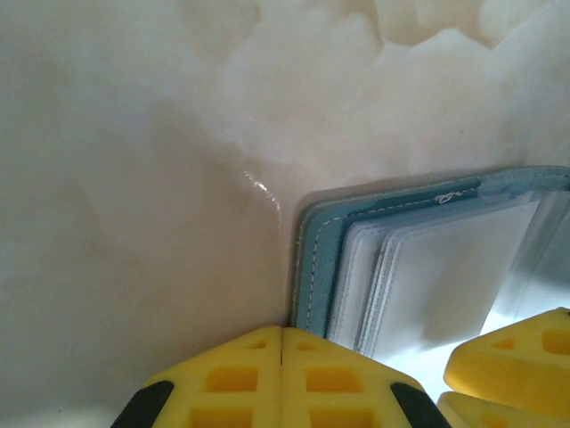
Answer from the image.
measured depth of the point at <180, 233> - 67 mm
the point at <330, 116> camera distance - 71 mm
the point at <562, 221> or the point at <394, 395> farther away - the point at <562, 221>
shallower of the point at <557, 160> and the point at <322, 397> - the point at <322, 397>
depth to the point at <525, 239> - 123 mm
the point at <525, 239> distance from the point at <322, 397> - 105 mm
